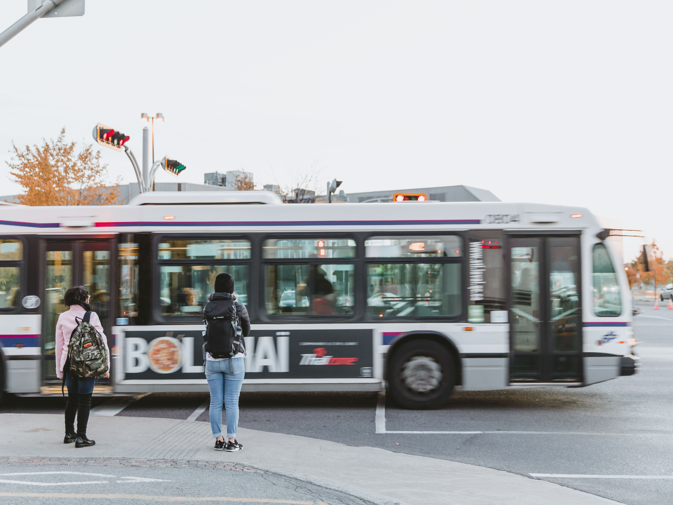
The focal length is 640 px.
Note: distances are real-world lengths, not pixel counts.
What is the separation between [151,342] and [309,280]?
2.30 meters

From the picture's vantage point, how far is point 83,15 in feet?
21.9

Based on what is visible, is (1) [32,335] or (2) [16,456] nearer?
(2) [16,456]

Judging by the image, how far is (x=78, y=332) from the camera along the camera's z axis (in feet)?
20.9

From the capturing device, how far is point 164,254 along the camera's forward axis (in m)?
8.78

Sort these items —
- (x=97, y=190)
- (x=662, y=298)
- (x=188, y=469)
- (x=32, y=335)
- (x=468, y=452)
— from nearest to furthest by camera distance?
1. (x=188, y=469)
2. (x=468, y=452)
3. (x=32, y=335)
4. (x=97, y=190)
5. (x=662, y=298)

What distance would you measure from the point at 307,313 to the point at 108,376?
115 inches

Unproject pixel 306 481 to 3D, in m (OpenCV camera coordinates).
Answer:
(-0.25, 1.91, 5.35)

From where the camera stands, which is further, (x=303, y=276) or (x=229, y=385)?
(x=303, y=276)

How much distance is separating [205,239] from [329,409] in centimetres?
295

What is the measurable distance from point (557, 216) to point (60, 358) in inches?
259

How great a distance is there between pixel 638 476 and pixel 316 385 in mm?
4106

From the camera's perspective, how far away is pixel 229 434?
6329mm

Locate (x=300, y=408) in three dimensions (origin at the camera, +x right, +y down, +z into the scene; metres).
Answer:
(-0.51, 2.22, 9.14)

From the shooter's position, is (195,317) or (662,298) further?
(662,298)

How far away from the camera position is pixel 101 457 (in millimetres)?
6091

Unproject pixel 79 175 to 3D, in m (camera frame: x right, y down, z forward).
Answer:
(-12.20, -3.66, 30.22)

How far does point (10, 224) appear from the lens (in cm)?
878

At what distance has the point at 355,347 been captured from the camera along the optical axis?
8.74 metres

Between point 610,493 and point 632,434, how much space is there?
2.44m

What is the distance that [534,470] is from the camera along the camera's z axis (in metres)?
6.13

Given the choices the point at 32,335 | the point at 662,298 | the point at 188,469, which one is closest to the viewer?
the point at 188,469

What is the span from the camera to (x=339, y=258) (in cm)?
888
